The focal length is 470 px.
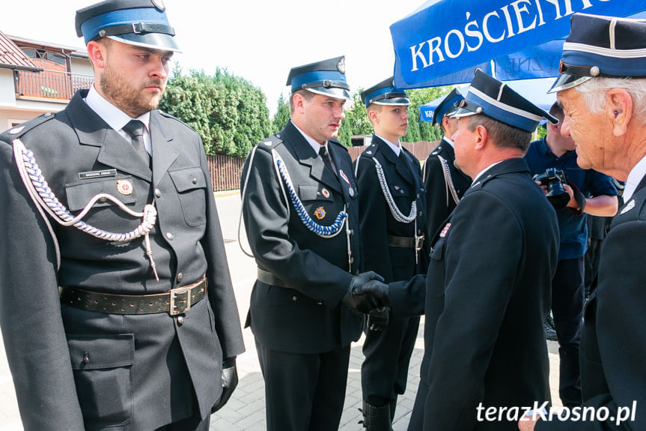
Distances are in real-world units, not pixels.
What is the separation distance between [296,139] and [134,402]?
1619mm

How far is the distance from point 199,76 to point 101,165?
20529 millimetres

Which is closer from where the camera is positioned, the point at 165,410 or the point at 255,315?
the point at 165,410

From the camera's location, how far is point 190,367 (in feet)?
6.15

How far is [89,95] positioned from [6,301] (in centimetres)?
83

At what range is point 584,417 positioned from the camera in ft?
3.87

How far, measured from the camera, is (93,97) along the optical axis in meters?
1.86

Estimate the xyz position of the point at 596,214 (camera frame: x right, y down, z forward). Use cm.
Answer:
(204, -1, 352)

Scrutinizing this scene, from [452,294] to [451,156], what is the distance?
7.77ft

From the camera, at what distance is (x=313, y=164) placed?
271cm

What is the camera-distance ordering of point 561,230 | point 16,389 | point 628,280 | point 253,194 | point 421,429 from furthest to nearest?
point 561,230 → point 253,194 → point 421,429 → point 16,389 → point 628,280

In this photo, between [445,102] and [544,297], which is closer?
[544,297]

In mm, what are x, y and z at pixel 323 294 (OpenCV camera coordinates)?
(0, 407, 2438)

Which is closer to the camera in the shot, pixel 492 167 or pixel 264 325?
pixel 492 167

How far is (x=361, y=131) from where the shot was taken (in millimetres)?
38625

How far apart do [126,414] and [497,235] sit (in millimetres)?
1453

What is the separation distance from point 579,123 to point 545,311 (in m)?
0.76

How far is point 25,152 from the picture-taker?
1.62 meters

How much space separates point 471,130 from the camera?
1.92 meters

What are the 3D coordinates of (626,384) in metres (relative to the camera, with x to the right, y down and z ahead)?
(0.68, 0.38, 1.05)

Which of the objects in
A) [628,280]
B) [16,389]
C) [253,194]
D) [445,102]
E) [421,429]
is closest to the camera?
[628,280]

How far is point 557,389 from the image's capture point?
3.77 metres

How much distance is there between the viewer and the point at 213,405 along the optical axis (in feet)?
6.72
